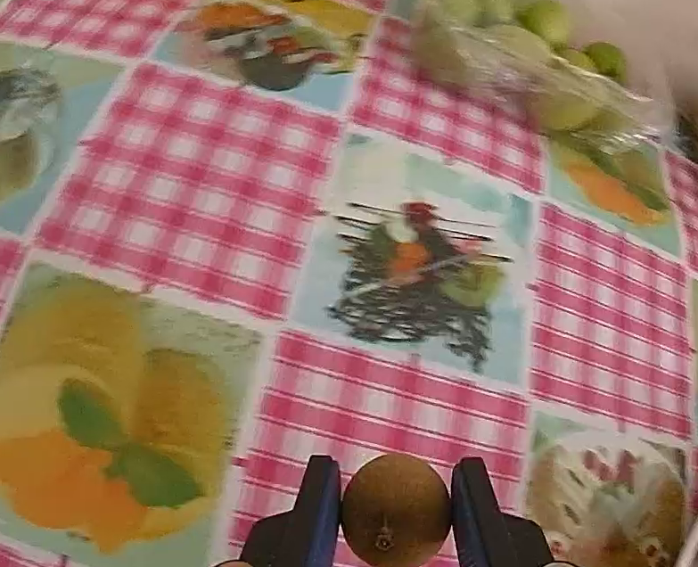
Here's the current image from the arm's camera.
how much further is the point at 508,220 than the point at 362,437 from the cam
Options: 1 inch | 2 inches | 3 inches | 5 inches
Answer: 3 inches
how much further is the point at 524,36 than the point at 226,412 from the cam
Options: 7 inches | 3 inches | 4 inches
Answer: 4 inches
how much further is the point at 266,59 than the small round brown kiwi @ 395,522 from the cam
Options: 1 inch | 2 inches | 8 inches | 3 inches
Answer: 8 inches
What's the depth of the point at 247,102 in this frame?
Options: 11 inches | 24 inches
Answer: 11 inches
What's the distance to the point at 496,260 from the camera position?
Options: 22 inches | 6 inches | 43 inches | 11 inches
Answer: 11 inches
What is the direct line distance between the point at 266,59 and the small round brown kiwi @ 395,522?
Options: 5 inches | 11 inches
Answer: 11 inches
